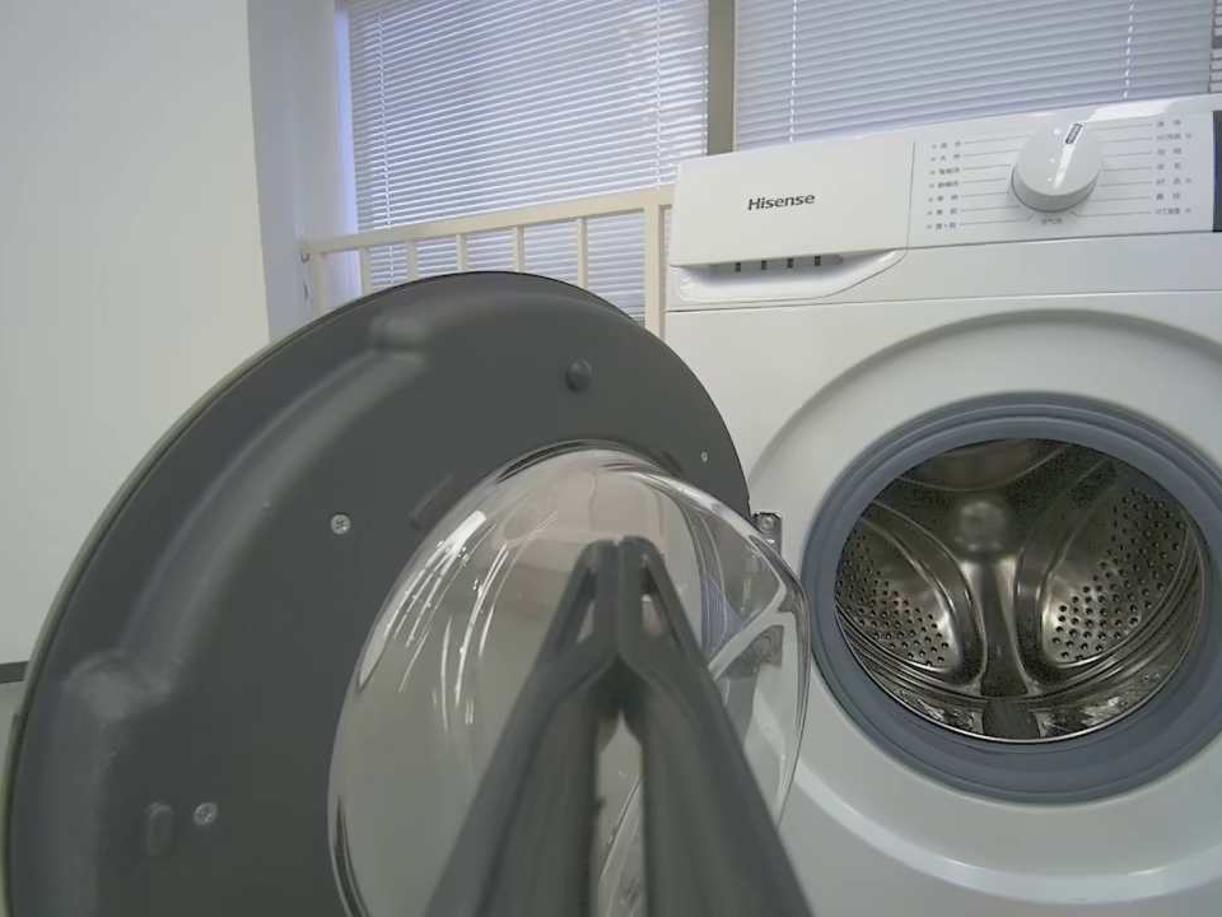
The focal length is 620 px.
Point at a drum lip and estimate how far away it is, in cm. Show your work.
Position in the image: (1077, 768)
Opposite edges: (1007, 395), (1071, 801)
Size in pixels = √((1071 - 1007)² + (801 - 395)²) = 411 px
True size ≈ 30.9 cm
Depth = focal length · true size / size in pixels = 620 · 30.9 / 411 = 46.6 cm
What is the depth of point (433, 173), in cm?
143.0
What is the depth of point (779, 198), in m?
0.463
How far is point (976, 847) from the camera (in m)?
0.479
